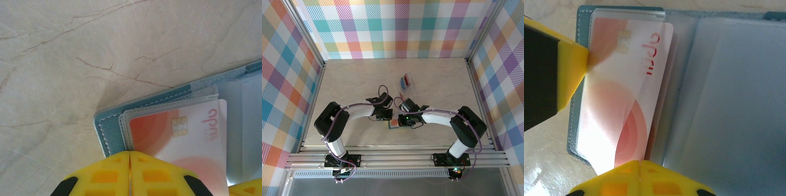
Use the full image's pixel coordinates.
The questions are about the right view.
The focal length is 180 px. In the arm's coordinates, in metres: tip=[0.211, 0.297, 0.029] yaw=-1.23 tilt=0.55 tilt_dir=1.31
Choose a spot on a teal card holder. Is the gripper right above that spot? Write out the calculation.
Teal card holder: at (582, 19)
Where the gripper would land: (653, 156)
Gap right in the picture ≈ -0.046 m
Gap up in the picture ≈ 0.084 m
Picture right, in the arm's axes = (cos(yaw), sin(yaw)) = (cos(-1.23), sin(-1.23)) = (0.334, -0.942)
Picture up, in the arm's axes = (-sin(yaw), cos(yaw)) = (0.942, 0.334)
Move = gap right × picture right + gap up × picture up = -0.046 × (0.334, -0.942) + 0.084 × (0.942, 0.334) = (0.064, 0.071) m
New position = tip + move = (0.211, 0.297) + (0.064, 0.071) = (0.275, 0.368) m
Distance to move = √(0.064² + 0.071²) = 0.096 m
Lined up (within 0.02 m)? 0.096 ≥ 0.02, so no
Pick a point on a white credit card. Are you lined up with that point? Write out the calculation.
White credit card: at (625, 83)
Where the gripper would land: (653, 156)
Gap right in the picture ≈ -0.010 m
Gap up in the picture ≈ 0.044 m
Picture right, in the arm's axes = (cos(yaw), sin(yaw)) = (cos(-1.23), sin(-1.23)) = (0.334, -0.942)
Picture up, in the arm's axes = (-sin(yaw), cos(yaw)) = (0.942, 0.334)
Move = gap right × picture right + gap up × picture up = -0.010 × (0.334, -0.942) + 0.044 × (0.942, 0.334) = (0.038, 0.024) m
New position = tip + move = (0.211, 0.297) + (0.038, 0.024) = (0.249, 0.321) m
Distance to move = √(0.038² + 0.024²) = 0.045 m
Lined up (within 0.02 m)? 0.045 ≥ 0.02, so no
